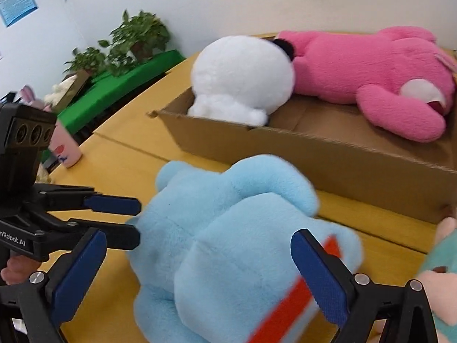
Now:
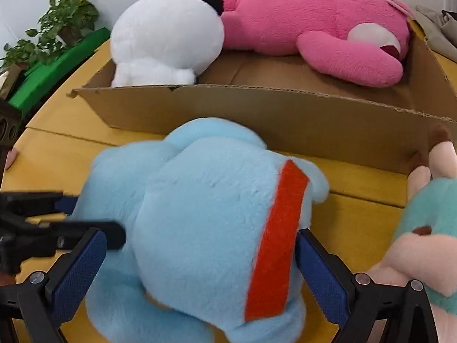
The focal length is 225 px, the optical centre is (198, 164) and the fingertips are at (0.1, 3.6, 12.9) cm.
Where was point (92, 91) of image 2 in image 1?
[174, 116]
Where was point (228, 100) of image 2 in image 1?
[291, 145]
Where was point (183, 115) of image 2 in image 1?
[250, 150]
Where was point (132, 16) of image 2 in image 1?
[214, 54]
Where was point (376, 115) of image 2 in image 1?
[415, 170]
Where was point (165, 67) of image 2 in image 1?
[241, 105]
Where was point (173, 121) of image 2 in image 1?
[240, 154]
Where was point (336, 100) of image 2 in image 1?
[381, 155]
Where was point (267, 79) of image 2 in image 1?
[326, 126]
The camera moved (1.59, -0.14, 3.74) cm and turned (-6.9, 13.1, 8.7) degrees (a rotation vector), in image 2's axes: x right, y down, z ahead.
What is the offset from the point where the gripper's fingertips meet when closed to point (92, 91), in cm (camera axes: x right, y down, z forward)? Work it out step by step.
Same point in image 1: (174, 116)
Lens distortion: too large to triangulate
Estimated depth ≈ 25.1 cm
Right of the camera ≈ -13.3 cm
Down from the camera ≈ -9.1 cm
From the fingertips = (right, down, depth) - fingertips = (-13.3, -9.1, 25.1) - (0.1, 3.6, 12.9) = (-13.4, -12.7, 12.2) cm
Between the fingers? no
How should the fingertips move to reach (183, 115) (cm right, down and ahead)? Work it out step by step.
Same point in image 1: (250, 150)
Lens distortion: too large to triangulate
Estimated depth ≈ 23.0 cm
Right of the camera = (x - centre x) · depth / focal length = (183 - 198) · 23.0 / 225 = -1.5 cm
Down from the camera = (y - centre y) · depth / focal length = (115 - 164) · 23.0 / 225 = -5.0 cm
From the fingertips = (right, down, depth) - fingertips = (-1.5, -5.0, 23.0) - (0.1, 3.6, 12.9) = (-1.6, -8.6, 10.1) cm
Between the fingers? no
